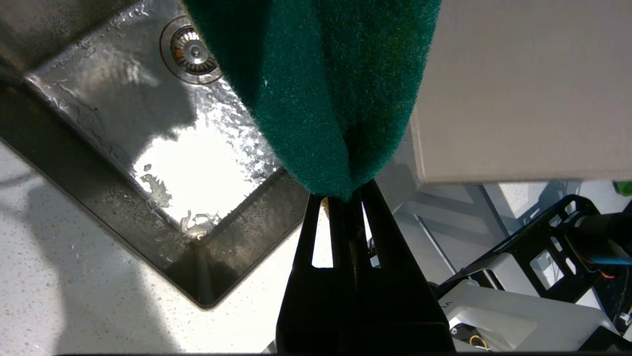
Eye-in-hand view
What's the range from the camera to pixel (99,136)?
0.537 meters or so.
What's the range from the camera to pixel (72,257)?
0.348 meters or so.
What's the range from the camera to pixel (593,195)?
0.726 meters or so.
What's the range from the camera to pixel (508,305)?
0.421 meters or so.
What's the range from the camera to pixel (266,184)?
0.633 meters or so.
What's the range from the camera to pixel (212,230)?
0.612 meters or so.
